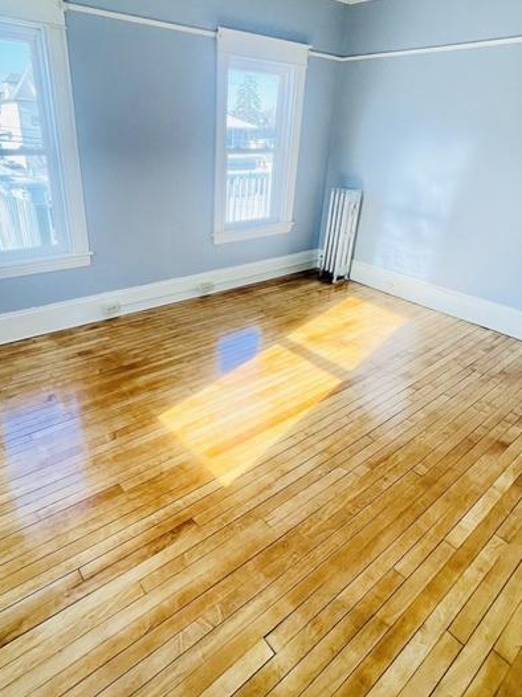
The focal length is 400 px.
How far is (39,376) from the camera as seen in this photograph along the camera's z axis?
253 cm

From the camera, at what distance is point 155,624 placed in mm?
1409

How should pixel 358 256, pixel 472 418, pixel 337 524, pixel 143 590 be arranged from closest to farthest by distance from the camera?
1. pixel 143 590
2. pixel 337 524
3. pixel 472 418
4. pixel 358 256

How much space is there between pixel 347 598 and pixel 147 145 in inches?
122

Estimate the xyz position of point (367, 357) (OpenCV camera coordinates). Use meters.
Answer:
(0.79, 0.04, 3.12)

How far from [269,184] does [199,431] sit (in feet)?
9.40

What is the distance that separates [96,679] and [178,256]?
2.95m

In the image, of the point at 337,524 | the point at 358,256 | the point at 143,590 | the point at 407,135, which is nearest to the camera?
the point at 143,590

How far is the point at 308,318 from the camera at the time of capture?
363 cm

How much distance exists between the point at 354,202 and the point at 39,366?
133 inches

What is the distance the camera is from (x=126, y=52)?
8.52ft

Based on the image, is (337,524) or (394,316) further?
(394,316)

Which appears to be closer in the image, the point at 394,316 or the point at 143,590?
the point at 143,590

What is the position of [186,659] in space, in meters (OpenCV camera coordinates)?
(-0.25, 0.98, 1.34)

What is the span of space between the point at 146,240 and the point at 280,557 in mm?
2594

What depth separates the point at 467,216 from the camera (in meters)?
3.59

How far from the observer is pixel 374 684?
1.35 metres

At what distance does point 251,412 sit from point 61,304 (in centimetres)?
178

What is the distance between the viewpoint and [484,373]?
3.07 m

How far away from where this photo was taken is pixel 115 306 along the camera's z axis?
10.8 feet

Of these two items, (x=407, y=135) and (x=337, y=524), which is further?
(x=407, y=135)

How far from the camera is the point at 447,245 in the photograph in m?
3.79

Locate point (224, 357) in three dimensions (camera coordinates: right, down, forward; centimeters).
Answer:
(-28, 5, 295)
